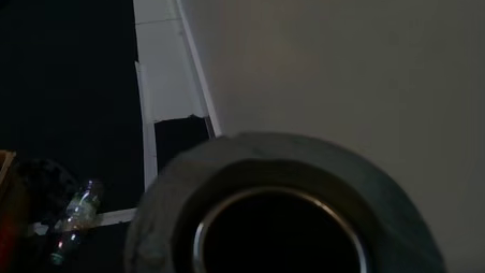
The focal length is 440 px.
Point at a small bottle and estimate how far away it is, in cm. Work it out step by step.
Location: (81, 211)
Endpoints: (56, 263), (97, 181)
Size in pixels = √((97 - 56)² + (263 - 181)²) = 92 px
Real size ≈ 19.7 cm
Distance from the camera = focal length · real size / size in pixels = 440 · 19.7 / 92 = 94.2 cm
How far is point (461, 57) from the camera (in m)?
0.240
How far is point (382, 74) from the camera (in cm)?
31.6
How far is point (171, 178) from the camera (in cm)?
8.6
